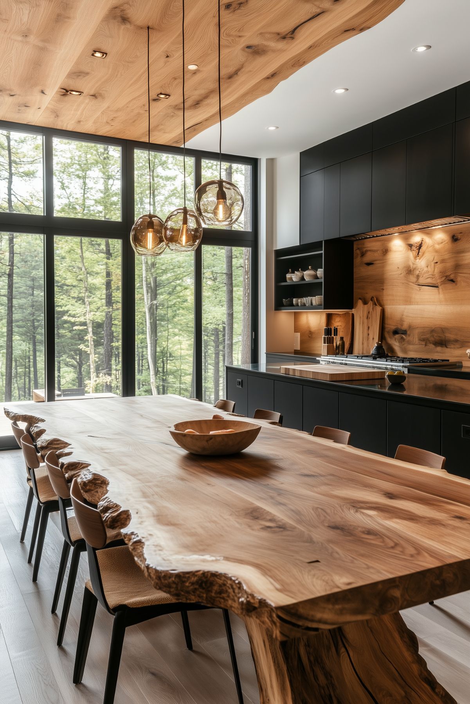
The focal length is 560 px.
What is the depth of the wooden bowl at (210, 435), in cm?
216.0
